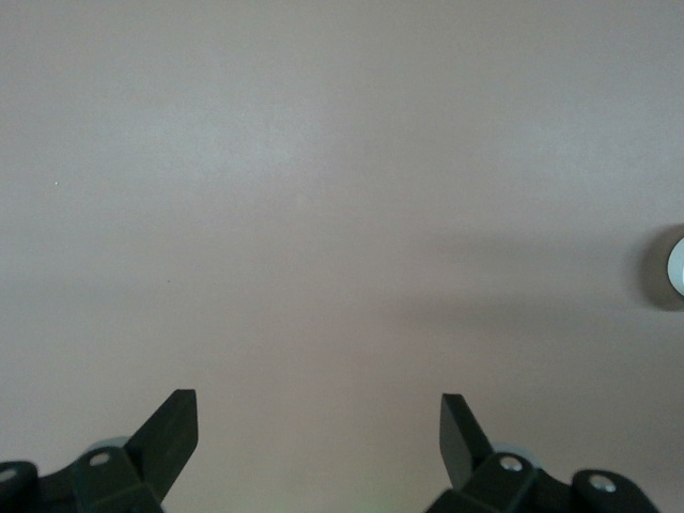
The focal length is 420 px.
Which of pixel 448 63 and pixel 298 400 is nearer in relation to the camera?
pixel 448 63

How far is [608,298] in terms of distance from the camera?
0.566 meters

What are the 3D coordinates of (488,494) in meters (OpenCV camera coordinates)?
(0.035, 0.057, 0.100)

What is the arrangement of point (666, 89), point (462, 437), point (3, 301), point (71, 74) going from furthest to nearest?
point (3, 301) > point (71, 74) > point (666, 89) > point (462, 437)

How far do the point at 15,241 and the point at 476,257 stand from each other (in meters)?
0.662

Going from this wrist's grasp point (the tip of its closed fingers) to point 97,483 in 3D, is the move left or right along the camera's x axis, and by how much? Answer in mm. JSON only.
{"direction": "left", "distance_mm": 50}

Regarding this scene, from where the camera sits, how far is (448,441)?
14.4 centimetres

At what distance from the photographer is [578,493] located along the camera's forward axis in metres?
0.097

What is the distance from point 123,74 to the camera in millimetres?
553

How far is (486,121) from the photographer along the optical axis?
1.766 feet

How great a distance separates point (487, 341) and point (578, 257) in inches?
6.61

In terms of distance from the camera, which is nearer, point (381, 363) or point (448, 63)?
point (448, 63)

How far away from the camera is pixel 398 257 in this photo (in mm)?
573

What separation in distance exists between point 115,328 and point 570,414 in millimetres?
678

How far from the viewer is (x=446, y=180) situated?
0.553 m

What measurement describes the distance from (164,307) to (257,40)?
39.2 centimetres

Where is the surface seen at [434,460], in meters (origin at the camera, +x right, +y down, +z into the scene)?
(0.134, 0.298, 0.617)

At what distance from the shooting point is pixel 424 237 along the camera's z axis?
567 mm

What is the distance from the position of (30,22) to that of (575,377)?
890 mm

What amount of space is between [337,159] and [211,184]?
0.178 metres

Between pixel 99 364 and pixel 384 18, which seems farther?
pixel 99 364

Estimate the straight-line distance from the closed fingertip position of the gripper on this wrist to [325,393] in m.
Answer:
0.467

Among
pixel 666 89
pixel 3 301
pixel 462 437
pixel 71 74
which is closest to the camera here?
pixel 462 437

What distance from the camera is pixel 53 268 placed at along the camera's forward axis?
604 millimetres

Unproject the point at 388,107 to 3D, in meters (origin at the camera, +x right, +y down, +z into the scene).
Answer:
(0.057, -0.202, 0.542)

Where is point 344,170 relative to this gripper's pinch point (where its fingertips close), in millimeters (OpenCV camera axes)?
(9, -184, 394)

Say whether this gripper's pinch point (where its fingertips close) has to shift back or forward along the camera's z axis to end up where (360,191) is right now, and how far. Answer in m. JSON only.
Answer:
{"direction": "forward", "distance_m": 0.397}
